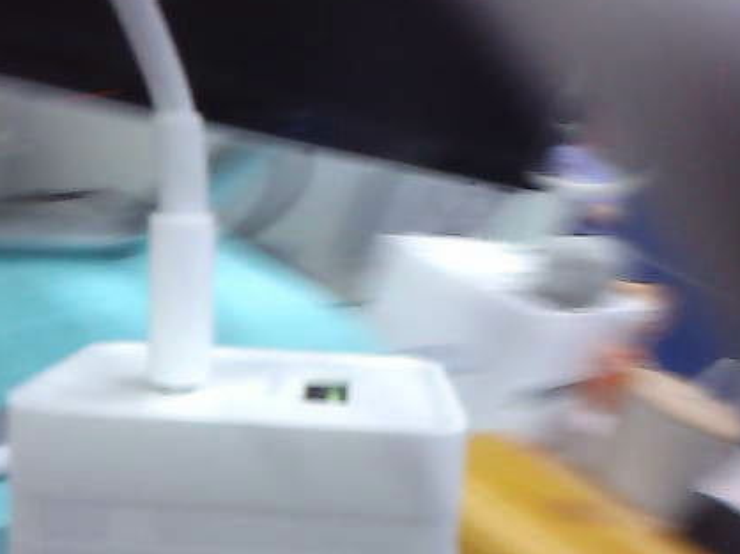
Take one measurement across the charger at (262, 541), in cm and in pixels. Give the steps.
Real span: about 4.0 cm
Endpoints: (13, 541), (454, 541)
Apparent span = 454 - 13 = 441 px
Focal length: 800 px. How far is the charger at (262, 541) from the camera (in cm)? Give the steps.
Depth = focal length * real span / apparent span = 800 * 4.0 / 441 = 7.3 cm
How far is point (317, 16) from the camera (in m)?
0.274
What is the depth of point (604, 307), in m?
0.568
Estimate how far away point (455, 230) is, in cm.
72.2
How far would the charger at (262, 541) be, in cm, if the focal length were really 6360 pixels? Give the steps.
Depth = focal length * real span / apparent span = 6360 * 4.0 / 441 = 57.7 cm
